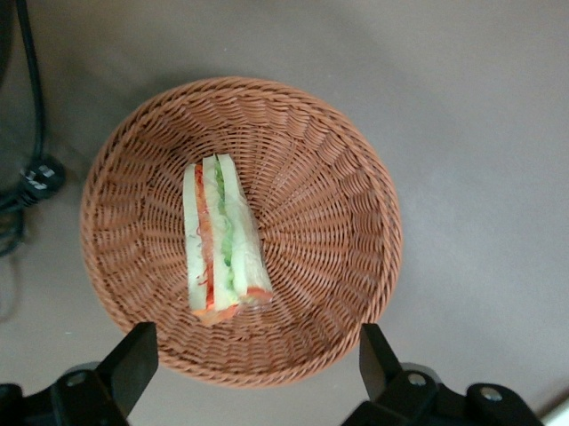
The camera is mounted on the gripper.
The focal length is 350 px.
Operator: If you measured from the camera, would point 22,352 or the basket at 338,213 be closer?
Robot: basket at 338,213
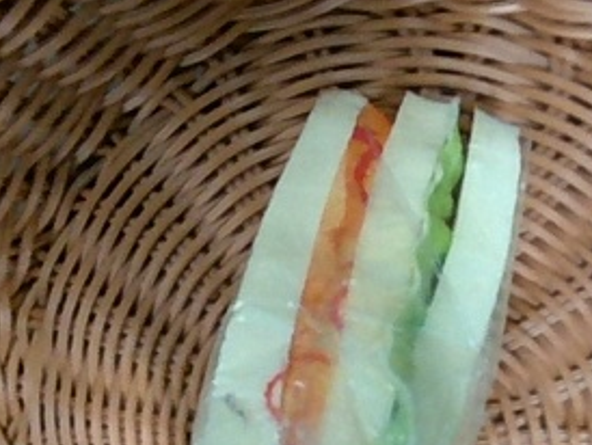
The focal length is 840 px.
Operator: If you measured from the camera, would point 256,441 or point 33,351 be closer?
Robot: point 256,441
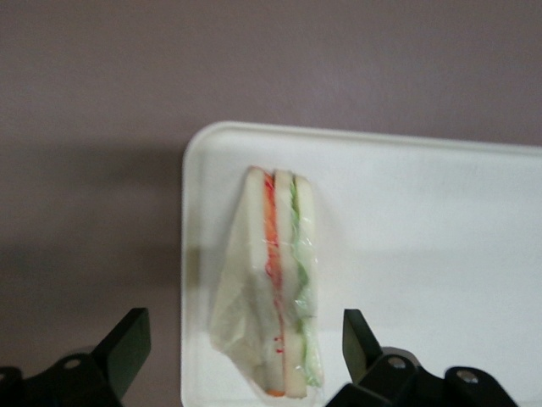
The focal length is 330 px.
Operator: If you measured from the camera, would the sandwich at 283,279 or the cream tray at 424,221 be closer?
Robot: sandwich
